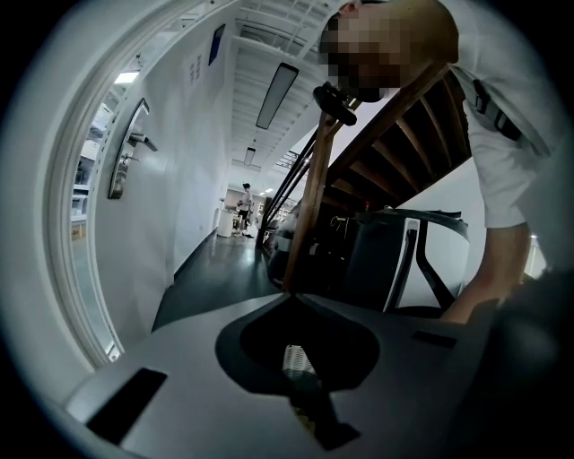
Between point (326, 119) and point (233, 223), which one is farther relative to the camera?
point (233, 223)

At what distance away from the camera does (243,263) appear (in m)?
2.135

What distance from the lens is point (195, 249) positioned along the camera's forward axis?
1929 millimetres

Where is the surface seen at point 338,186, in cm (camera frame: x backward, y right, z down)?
(-136.2, 52.9, -45.9)

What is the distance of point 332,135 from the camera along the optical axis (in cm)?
123.8

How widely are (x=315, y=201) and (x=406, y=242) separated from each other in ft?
2.998

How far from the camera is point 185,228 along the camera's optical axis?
1310 mm

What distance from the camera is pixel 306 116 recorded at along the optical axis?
1708 millimetres

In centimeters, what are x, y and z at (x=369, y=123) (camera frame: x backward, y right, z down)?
(-85.8, 67.6, -88.5)

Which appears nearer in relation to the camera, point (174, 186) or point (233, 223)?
point (174, 186)

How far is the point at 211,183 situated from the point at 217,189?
2.891 ft

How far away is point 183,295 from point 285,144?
3.038 meters

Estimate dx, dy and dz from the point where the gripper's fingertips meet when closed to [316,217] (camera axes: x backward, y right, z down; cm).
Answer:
(-124.5, 26.8, -17.1)

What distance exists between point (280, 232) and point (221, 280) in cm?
93.5

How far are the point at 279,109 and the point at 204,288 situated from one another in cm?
266.1

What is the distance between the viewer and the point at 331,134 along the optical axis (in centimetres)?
123.3

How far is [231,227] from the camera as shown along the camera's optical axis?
143.01 inches

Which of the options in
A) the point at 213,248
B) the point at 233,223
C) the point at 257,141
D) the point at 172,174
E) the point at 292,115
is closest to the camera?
the point at 172,174

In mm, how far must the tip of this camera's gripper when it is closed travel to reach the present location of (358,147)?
1286

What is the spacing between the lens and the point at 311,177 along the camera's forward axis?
1.312 metres

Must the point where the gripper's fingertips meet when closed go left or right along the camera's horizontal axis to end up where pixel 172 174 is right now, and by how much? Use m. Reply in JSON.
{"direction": "left", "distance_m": 0.799}

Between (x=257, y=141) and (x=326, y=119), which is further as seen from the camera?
(x=257, y=141)

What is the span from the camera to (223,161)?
278.2 centimetres

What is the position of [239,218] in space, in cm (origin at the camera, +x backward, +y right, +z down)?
(-376.3, -144.0, -30.7)

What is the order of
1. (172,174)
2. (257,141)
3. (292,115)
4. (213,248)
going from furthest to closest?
1. (257,141)
2. (213,248)
3. (292,115)
4. (172,174)

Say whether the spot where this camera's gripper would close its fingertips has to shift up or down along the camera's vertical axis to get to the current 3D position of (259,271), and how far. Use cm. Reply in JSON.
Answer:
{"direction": "down", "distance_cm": 59.3}

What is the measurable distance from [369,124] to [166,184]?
158.0 cm
